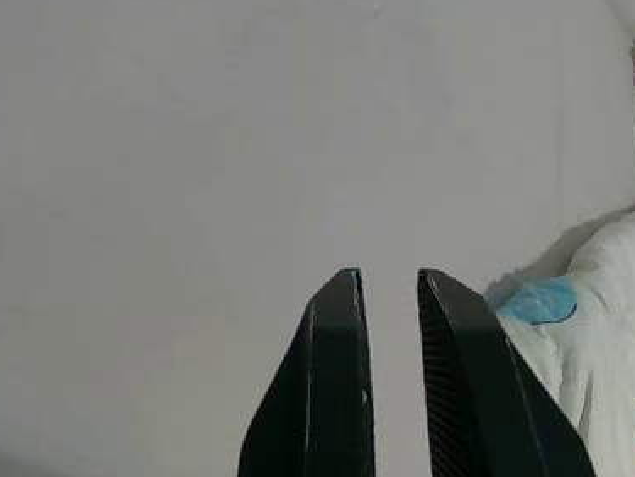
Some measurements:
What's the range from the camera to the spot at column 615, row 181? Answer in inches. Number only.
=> 31.4
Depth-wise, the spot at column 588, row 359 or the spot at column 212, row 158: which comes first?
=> spot at column 212, row 158
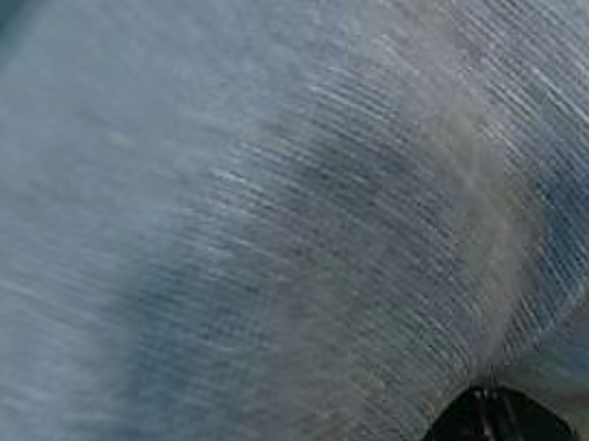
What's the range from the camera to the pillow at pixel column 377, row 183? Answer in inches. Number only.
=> 3.0
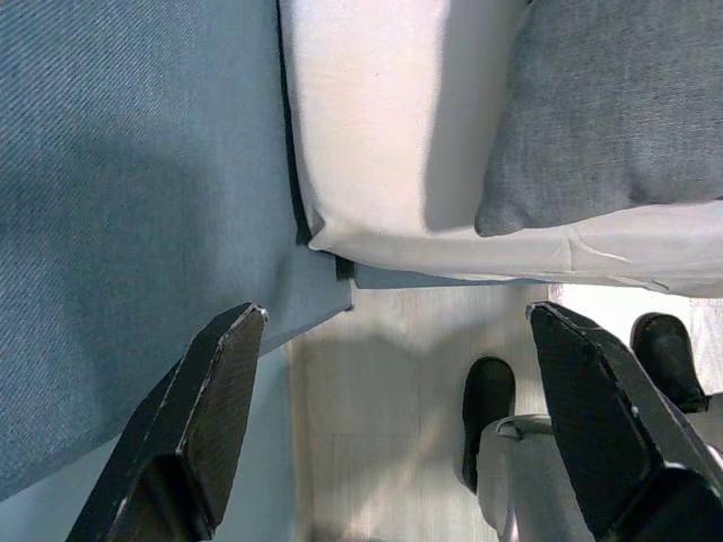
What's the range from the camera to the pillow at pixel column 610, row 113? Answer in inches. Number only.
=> 8.0
